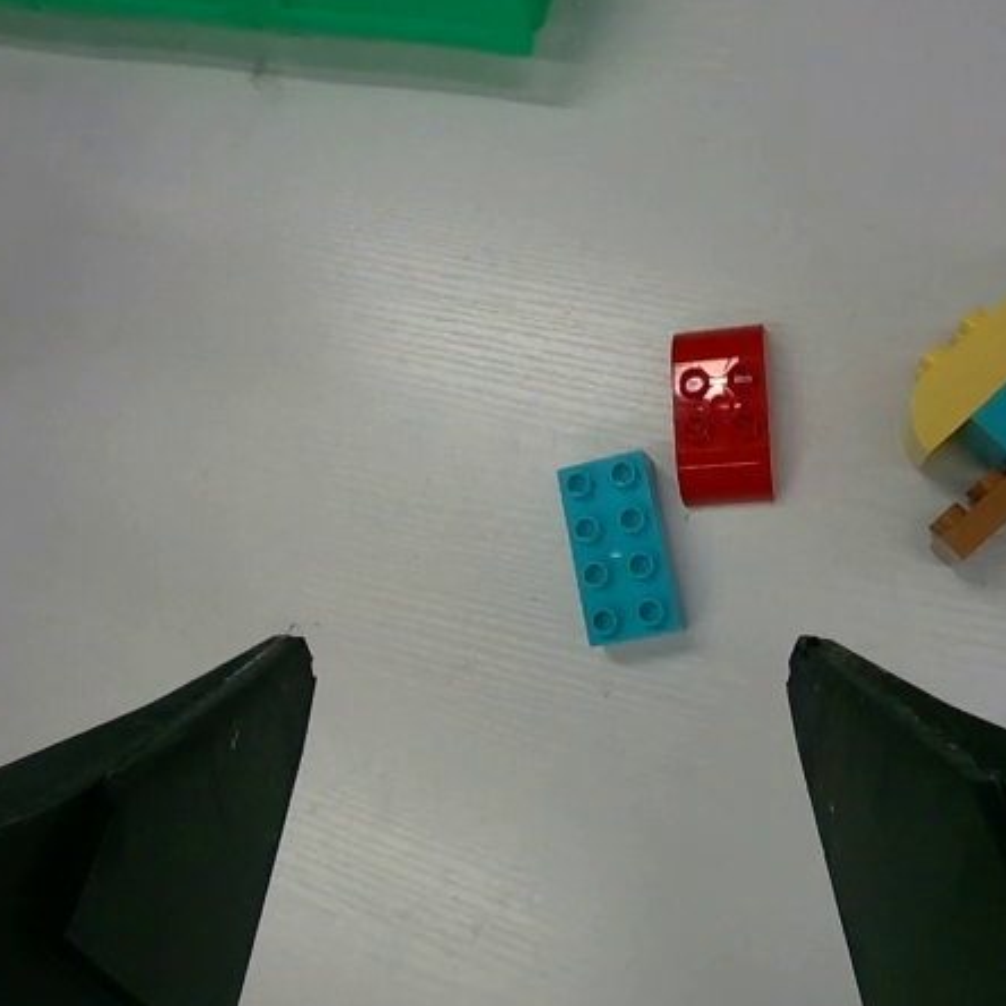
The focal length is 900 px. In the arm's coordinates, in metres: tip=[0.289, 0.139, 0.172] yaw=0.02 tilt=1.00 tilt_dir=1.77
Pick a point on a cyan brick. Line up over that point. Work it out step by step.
Cyan brick: pixel (621, 551)
Spot straight below the gripper: (686, 646)
Gap right in the image ≈ -0.018 m
Gap up in the image ≈ 0.031 m
Image right, in the arm's axes = (cos(yaw), sin(yaw)) = (cos(0.02), sin(0.02)) = (1.000, 0.020)
Image up, in the arm's axes = (-sin(yaw), cos(yaw)) = (-0.020, 1.000)
Move = gap right * image right + gap up * image up = -0.018 * (1.000, 0.020) + 0.031 * (-0.020, 1.000) = (-0.019, 0.031) m
New position = tip + move = (0.289, 0.139) + (-0.019, 0.031) = (0.270, 0.170) m
Distance to move = sqrt((-0.019)^2 + 0.031^2) = 0.036 m
Lined up already (within 0.02 m)? 0.036 >= 0.02, so no
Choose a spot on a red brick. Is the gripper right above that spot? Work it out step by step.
Red brick: pixel (723, 413)
Spot straight below the gripper: (686, 646)
Gap right in the image ≈ 0.018 m
Gap up in the image ≈ 0.077 m
Image right, in the arm's axes = (cos(yaw), sin(yaw)) = (cos(0.02), sin(0.02)) = (1.000, 0.020)
Image up, in the arm's axes = (-sin(yaw), cos(yaw)) = (-0.020, 1.000)
Move = gap right * image right + gap up * image up = 0.018 * (1.000, 0.020) + 0.077 * (-0.020, 1.000) = (0.016, 0.077) m
New position = tip + move = (0.289, 0.139) + (0.016, 0.077) = (0.305, 0.216) m
Distance to move = sqrt(0.016^2 + 0.077^2) = 0.079 m
Lined up (within 0.02 m)? 0.079 >= 0.02, so no
